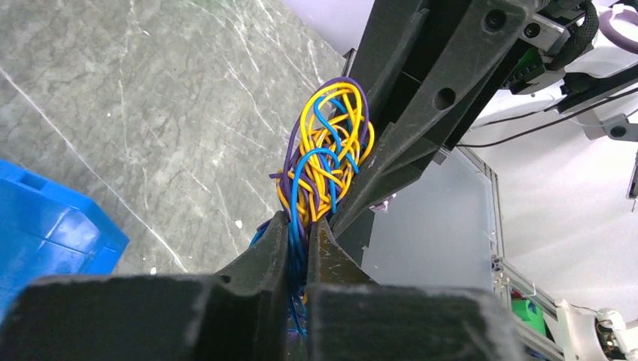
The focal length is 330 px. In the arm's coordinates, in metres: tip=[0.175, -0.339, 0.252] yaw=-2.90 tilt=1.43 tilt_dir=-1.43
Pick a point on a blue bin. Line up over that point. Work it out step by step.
Blue bin: pixel (60, 237)
Where the gripper would land: (304, 220)
Gap right in the image ≈ -0.100 m
Gap up in the image ≈ 0.035 m, ignoring height (the point only appears below the landing spot because of the viewpoint)
Image right, in the arm's axes = (cos(yaw), sin(yaw)) = (cos(-2.90), sin(-2.90)) = (-0.971, -0.239)
Image up, in the arm's axes = (-sin(yaw), cos(yaw)) = (0.239, -0.971)
Move = gap right * image right + gap up * image up = -0.100 * (-0.971, -0.239) + 0.035 * (0.239, -0.971) = (0.105, -0.010) m
Target = tip + move = (0.175, -0.339) + (0.105, -0.010) = (0.280, -0.349) m
Length of the move = sqrt(0.105^2 + (-0.010)^2) = 0.105 m
Lined up already (within 0.02 m)? 0.105 >= 0.02, so no
